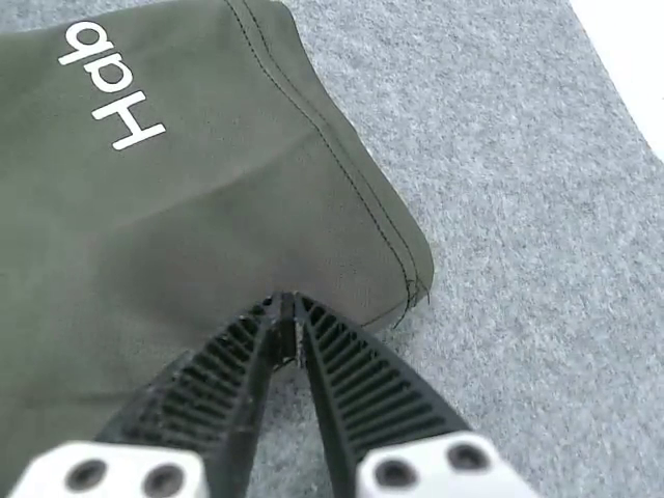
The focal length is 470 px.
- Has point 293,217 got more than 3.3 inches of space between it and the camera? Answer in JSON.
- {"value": true}
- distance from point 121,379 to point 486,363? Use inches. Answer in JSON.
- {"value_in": 6.1}
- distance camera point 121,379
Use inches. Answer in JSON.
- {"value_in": 4.9}
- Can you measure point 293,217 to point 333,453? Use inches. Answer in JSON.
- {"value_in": 3.8}
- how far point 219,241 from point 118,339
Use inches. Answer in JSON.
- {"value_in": 1.8}
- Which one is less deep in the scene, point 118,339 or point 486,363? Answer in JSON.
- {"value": "point 118,339"}
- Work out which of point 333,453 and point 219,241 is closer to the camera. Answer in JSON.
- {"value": "point 333,453"}
